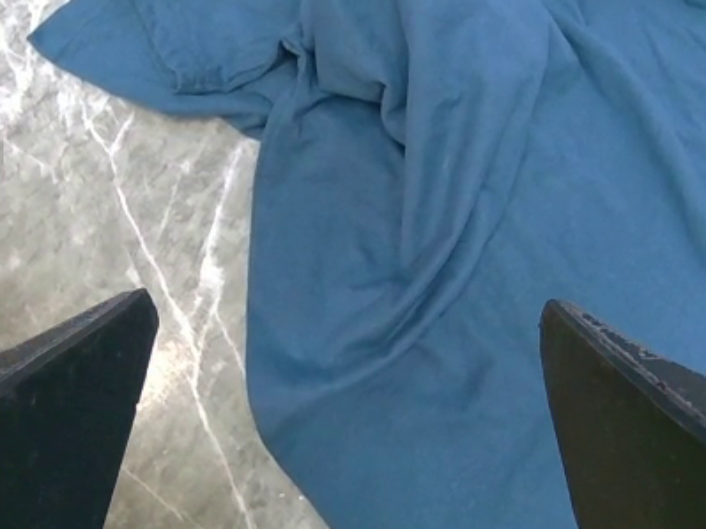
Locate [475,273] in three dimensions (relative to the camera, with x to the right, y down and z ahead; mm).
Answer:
(76, 5, 429)

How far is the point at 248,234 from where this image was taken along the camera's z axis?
0.418m

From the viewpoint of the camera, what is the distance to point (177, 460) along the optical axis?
389mm

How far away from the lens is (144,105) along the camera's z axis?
1.363 feet

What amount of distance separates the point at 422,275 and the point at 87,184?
0.204 m

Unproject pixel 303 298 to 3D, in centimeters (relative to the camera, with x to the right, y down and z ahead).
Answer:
(-2.9, 1.9, 41.0)

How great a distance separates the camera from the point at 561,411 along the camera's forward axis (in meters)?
0.133

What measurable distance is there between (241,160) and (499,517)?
0.859 feet

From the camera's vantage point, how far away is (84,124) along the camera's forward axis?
416mm

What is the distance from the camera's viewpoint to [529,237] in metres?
0.439

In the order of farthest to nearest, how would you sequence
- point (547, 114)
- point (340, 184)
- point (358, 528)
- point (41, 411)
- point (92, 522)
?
point (547, 114)
point (340, 184)
point (358, 528)
point (92, 522)
point (41, 411)

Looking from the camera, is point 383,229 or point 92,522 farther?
point 383,229

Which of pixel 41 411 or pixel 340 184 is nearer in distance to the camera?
pixel 41 411

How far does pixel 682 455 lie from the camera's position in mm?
82

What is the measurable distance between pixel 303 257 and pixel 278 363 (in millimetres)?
65

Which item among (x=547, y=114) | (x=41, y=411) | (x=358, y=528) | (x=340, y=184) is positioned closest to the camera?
(x=41, y=411)

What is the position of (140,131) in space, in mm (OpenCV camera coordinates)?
(-129, -81, 420)

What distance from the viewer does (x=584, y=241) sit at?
1.453ft

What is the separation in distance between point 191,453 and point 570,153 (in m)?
0.300

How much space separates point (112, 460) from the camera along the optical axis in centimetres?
13.2

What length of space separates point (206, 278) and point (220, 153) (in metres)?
0.078

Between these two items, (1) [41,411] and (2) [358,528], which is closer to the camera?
(1) [41,411]

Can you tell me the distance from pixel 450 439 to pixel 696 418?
336 millimetres
